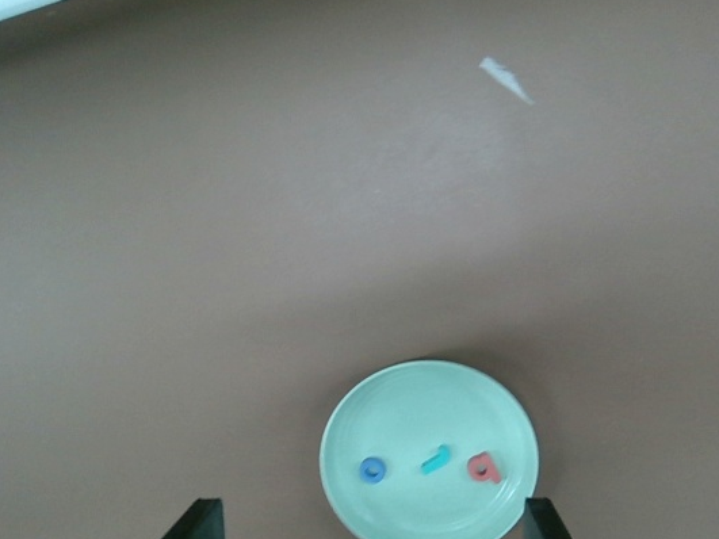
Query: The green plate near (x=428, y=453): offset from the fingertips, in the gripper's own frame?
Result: 2.9 centimetres right; 9.8 centimetres down; 32.3 centimetres forward
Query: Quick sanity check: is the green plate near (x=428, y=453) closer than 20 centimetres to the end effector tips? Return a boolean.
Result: False
